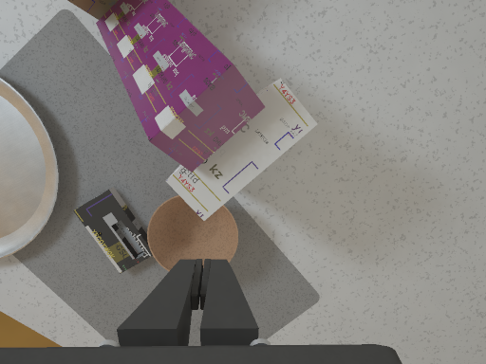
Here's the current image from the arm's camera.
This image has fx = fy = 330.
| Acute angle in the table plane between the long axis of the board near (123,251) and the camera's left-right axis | 60 deg |
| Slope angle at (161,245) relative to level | 64 deg |
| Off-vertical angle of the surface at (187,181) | 90 deg |
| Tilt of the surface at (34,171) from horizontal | 0 deg |
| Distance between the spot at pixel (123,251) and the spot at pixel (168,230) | 0.057 m |
